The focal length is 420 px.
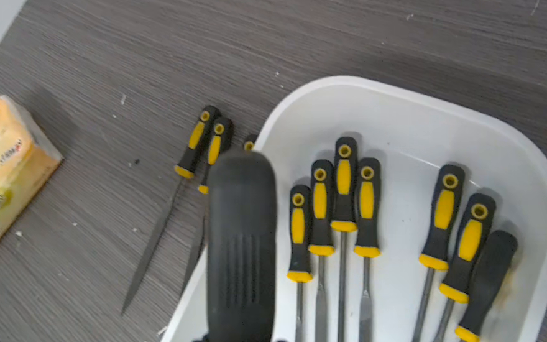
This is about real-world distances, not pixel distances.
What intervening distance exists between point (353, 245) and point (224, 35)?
215 millimetres

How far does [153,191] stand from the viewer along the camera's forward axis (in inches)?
14.48

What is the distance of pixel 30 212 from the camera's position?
1.358ft

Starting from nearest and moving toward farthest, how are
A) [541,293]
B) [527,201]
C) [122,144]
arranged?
[541,293] < [527,201] < [122,144]

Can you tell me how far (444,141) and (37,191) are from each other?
381 mm

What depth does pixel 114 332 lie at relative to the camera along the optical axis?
13.60 inches

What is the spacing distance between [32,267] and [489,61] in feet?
1.39

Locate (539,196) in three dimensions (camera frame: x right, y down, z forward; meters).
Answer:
(0.133, 0.011, 0.222)

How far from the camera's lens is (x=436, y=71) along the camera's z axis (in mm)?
310

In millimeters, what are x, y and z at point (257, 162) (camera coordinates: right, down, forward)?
(-4, -2, 86)

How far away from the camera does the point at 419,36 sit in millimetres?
321

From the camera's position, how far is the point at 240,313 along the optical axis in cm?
8.3

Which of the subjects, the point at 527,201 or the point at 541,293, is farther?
the point at 527,201

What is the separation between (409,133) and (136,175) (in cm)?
24.0

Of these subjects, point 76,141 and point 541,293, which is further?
point 76,141

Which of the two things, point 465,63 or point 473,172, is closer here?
point 473,172

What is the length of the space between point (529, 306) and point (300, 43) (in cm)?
23.8

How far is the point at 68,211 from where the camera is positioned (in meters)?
0.40

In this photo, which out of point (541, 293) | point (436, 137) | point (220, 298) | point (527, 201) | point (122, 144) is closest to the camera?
point (220, 298)

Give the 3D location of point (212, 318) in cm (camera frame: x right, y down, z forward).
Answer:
(-1.2, 2.6, 8.4)

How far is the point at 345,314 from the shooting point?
0.28 m

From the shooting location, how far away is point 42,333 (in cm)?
37.0

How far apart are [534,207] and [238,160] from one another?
20.4 cm
